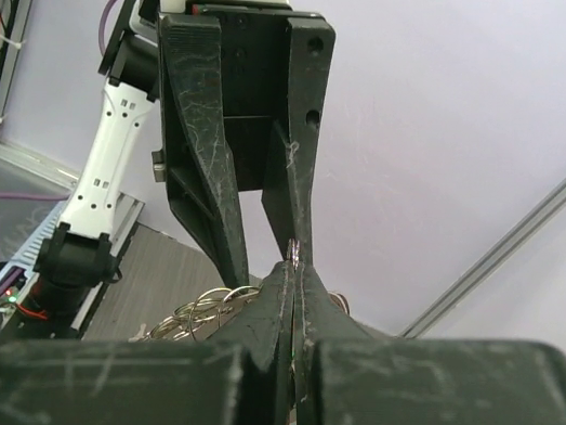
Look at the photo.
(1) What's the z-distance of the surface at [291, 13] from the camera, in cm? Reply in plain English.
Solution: I'd estimate 19.1cm.
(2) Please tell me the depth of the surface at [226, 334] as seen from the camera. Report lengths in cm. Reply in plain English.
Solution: I'd say 8.4cm.
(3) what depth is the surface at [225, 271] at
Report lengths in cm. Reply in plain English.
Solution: Close to 19.6cm.
